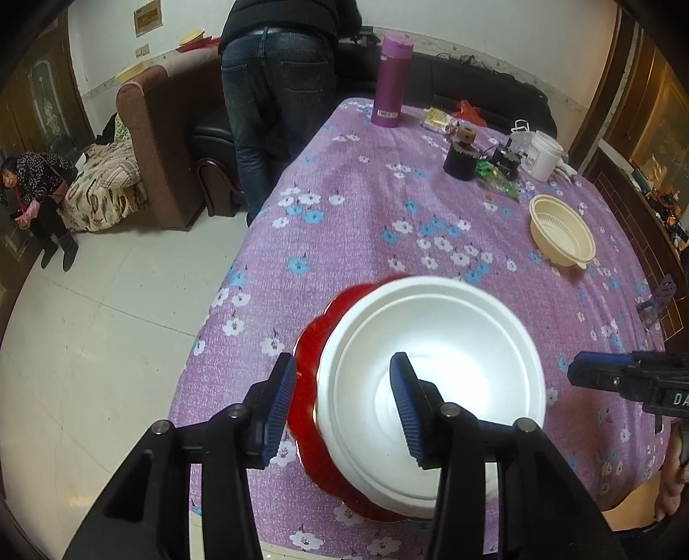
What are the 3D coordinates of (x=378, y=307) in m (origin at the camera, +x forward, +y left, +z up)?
(0.166, -0.022, -0.011)

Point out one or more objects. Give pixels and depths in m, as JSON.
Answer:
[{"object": "white bowl", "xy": [473, 366], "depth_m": 0.175}, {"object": "standing person", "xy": [280, 86], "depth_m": 0.619}, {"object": "purple bottle", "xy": [389, 82], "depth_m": 0.420}, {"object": "red plates", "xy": [308, 374], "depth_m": 0.179}]

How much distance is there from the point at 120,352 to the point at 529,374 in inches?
56.85

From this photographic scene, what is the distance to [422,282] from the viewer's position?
0.171 metres

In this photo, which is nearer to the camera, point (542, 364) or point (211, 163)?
point (542, 364)

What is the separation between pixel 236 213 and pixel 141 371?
0.985 m

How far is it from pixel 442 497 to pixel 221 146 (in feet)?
4.374

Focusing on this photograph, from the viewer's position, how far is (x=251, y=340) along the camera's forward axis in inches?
9.09

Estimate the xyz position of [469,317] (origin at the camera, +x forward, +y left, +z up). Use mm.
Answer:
(173, -90, -19)

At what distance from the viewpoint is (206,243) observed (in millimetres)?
1269

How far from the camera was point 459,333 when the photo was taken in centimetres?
17.9

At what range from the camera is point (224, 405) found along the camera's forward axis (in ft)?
0.640

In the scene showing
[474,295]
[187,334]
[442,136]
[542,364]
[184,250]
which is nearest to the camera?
[474,295]

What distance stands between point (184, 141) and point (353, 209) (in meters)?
1.191

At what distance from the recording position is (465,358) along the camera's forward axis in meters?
0.178

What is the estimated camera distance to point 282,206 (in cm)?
32.1

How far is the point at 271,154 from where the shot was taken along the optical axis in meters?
0.961

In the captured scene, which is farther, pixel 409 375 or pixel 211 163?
pixel 211 163
